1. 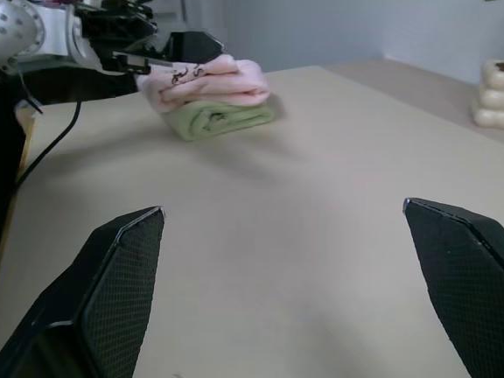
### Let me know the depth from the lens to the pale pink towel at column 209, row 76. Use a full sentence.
The pale pink towel at column 209, row 76 appears at a camera distance of 48.4cm.

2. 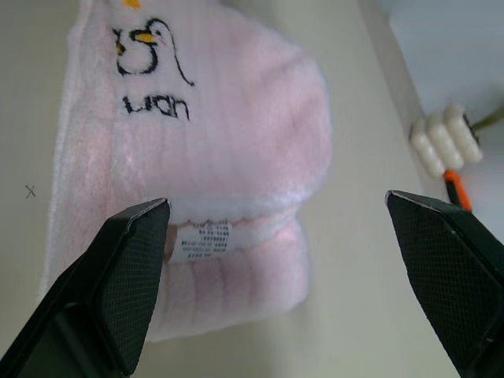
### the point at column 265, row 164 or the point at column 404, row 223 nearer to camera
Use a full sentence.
Weighing the point at column 265, row 164 against the point at column 404, row 223 for camera distance, the nearer is the point at column 404, row 223.

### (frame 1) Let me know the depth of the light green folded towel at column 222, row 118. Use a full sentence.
Relative to the camera, the light green folded towel at column 222, row 118 sits at a depth of 49.9cm.

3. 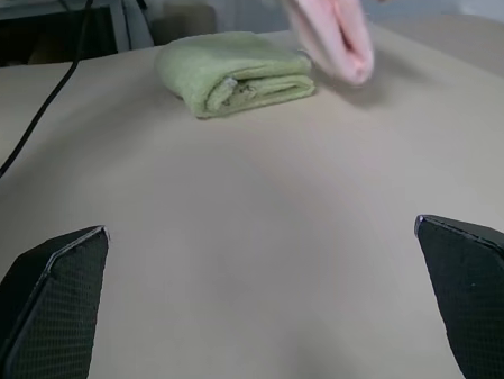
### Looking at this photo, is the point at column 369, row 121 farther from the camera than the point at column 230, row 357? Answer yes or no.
yes

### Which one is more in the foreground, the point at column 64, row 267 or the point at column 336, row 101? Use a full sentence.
Between the point at column 64, row 267 and the point at column 336, row 101, the one more in the foreground is the point at column 64, row 267.

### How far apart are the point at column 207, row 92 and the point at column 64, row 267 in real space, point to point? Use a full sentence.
Taking depth into account, the point at column 207, row 92 and the point at column 64, row 267 are 39.1cm apart.

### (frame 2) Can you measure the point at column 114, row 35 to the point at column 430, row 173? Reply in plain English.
Straight-line distance, the point at column 114, row 35 to the point at column 430, row 173: 54.7cm.

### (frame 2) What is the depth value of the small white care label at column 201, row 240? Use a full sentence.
In camera coordinates, the small white care label at column 201, row 240 has a depth of 13.0cm.

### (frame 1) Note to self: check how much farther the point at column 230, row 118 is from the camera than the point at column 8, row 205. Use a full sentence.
The range offset of the point at column 230, row 118 beyond the point at column 8, row 205 is 12.9cm.

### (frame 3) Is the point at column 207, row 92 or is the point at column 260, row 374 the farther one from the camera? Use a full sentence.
From the camera's viewpoint, the farther of the point at column 207, row 92 and the point at column 260, row 374 is the point at column 207, row 92.

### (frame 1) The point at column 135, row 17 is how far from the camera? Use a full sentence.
The estimated depth of the point at column 135, row 17 from the camera is 33.5cm.

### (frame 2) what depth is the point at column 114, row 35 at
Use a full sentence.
The point at column 114, row 35 is at a depth of 13.7cm.

